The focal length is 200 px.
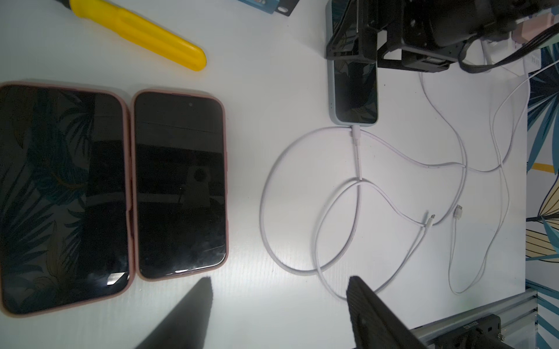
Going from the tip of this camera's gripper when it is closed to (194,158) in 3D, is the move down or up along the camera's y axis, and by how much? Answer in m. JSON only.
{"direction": "up", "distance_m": 0.063}

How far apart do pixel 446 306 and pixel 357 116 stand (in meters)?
0.35

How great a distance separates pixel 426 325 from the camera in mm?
315

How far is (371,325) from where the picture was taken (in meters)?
0.07

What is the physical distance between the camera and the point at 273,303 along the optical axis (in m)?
0.21

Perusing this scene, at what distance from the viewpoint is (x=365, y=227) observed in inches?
10.50

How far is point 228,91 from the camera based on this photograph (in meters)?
0.20

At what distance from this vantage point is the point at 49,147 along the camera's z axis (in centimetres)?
13.8

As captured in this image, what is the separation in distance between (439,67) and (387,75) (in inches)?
3.69

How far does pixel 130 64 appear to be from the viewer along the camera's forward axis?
0.17 meters

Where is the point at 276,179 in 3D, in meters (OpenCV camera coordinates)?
(-0.002, 0.006, 0.216)

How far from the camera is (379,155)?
280 mm

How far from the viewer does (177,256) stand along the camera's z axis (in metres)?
0.17

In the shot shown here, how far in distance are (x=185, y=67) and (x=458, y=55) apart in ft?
0.85

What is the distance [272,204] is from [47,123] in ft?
0.61

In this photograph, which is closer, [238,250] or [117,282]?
[117,282]

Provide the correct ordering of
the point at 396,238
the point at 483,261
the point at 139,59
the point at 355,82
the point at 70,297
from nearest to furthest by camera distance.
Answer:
the point at 70,297
the point at 139,59
the point at 355,82
the point at 396,238
the point at 483,261

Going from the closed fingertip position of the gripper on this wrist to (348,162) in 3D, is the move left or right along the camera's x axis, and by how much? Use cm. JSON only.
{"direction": "right", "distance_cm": 9.3}

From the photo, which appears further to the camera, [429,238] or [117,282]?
[429,238]

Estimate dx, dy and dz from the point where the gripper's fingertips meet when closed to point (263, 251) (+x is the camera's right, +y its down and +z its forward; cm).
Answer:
(-1.6, 2.7, 11.4)

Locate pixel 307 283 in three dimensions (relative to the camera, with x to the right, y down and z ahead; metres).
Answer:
(0.034, 0.122, 0.230)

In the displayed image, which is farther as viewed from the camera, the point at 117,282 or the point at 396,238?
the point at 396,238

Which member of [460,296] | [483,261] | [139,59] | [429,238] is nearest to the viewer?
[139,59]

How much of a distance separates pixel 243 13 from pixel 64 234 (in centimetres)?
24.0

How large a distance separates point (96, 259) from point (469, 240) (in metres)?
0.55

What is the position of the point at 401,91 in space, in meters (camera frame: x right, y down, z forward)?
(0.188, -0.118, 0.300)

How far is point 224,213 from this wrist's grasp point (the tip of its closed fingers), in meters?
0.10
